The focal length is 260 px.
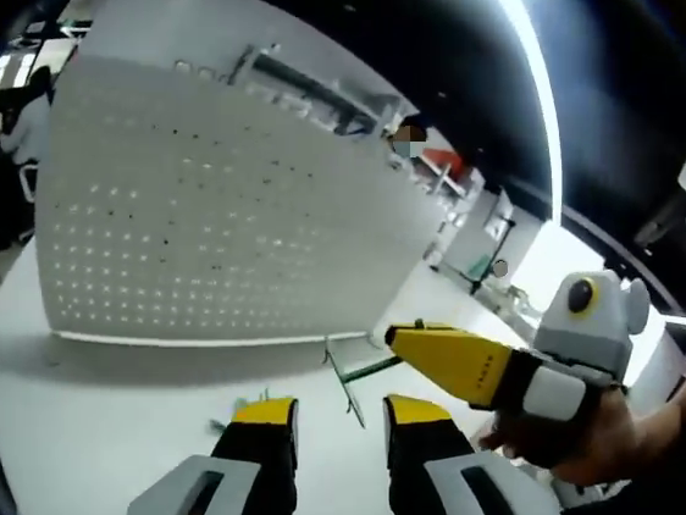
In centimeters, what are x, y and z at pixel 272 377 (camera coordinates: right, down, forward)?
(-11.6, 19.7, 38.6)

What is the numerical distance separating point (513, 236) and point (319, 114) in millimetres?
4573

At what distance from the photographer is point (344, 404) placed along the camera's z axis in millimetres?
402

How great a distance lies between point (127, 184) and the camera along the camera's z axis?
7.83 inches

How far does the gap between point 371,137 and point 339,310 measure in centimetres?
250.9

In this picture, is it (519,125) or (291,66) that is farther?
(519,125)

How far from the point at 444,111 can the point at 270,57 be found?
2.659 metres

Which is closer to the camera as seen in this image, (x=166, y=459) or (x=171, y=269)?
(x=166, y=459)

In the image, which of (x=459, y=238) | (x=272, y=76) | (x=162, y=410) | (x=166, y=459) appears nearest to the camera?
(x=166, y=459)

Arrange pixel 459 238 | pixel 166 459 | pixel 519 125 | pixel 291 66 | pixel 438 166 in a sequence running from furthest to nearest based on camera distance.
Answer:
pixel 459 238 > pixel 438 166 > pixel 519 125 > pixel 291 66 > pixel 166 459

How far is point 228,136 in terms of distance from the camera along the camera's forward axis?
0.801 ft

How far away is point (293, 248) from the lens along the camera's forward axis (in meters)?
0.380

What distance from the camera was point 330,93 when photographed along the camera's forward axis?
7.277 ft

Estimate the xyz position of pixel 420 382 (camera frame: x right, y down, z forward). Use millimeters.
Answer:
(190, 300, 558)

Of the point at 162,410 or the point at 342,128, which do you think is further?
the point at 342,128

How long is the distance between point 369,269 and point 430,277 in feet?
4.232

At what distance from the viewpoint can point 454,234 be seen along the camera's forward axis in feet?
16.086

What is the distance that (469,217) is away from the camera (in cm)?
492.7

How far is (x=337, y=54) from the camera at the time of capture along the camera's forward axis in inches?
93.76

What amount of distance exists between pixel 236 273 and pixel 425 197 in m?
0.380

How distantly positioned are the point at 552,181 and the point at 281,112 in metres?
4.257

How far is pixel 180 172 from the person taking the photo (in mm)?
232

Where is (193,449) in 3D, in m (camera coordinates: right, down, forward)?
(-0.179, 0.225, 0.206)
